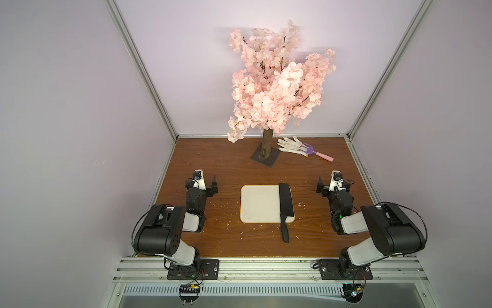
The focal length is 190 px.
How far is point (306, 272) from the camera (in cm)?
75.0
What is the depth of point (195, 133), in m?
1.302
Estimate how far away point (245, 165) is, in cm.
109.8
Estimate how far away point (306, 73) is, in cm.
72.4
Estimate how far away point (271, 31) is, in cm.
78.5
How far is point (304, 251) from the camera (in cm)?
79.5
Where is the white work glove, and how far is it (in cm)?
(285, 144), 118.7 cm
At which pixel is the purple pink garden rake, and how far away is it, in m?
(310, 150), 1.136 m
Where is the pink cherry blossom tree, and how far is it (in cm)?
(271, 90), 61.7 cm
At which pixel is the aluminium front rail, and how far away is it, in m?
(398, 269), 0.758 m
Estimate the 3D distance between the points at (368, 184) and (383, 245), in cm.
66.2
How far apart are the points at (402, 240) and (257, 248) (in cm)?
53.2
